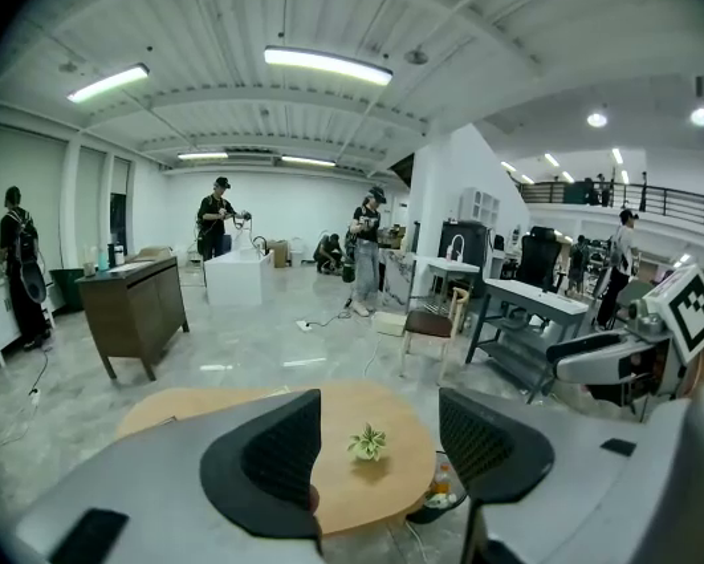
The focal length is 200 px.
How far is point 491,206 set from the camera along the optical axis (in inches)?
140.83

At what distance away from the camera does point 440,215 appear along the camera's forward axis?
2.578m

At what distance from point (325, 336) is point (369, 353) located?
1.630ft

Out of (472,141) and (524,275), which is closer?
(524,275)

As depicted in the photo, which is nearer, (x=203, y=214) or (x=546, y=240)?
(x=546, y=240)

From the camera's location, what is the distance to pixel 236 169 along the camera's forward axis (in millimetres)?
4327

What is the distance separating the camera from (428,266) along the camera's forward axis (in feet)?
7.282

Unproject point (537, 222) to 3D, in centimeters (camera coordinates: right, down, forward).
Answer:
(556.4, -195.6, 444.6)

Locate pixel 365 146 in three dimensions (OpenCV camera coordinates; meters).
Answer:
(0.212, -2.923, 3.882)

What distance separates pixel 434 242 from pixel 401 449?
264.7cm

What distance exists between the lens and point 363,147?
394.7 cm

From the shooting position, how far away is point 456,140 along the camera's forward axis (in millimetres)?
3101

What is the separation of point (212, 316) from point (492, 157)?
19.495 ft

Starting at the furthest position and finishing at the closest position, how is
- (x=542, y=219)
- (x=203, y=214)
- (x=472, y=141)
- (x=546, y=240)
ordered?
(x=542, y=219) > (x=472, y=141) > (x=203, y=214) > (x=546, y=240)

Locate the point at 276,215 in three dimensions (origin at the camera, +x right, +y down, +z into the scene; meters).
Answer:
(-2.035, -1.770, 5.174)

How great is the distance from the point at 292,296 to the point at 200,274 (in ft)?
8.675

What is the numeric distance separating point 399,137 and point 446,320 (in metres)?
3.495

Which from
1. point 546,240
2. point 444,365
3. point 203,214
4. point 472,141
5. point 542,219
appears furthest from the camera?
point 542,219

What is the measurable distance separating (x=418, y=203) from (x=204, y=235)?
3458 mm

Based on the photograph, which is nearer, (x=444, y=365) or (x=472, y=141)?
(x=444, y=365)

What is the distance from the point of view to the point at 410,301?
2743mm

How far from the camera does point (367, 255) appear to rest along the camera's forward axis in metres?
2.467

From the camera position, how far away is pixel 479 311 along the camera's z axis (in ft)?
6.553
